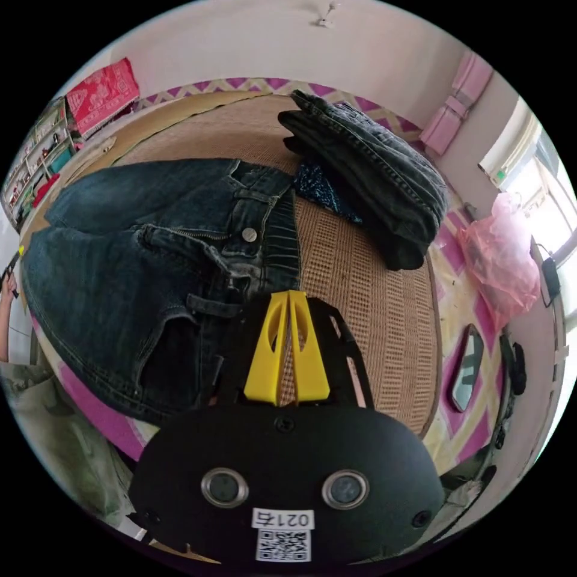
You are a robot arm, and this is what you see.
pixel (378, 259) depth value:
36.2 cm.
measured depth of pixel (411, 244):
30.2 cm.
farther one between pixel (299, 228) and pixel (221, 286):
Pixel (299, 228).
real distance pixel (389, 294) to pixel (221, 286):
32.6 cm.
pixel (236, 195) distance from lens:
30.3 cm.
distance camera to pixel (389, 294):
33.3 cm.
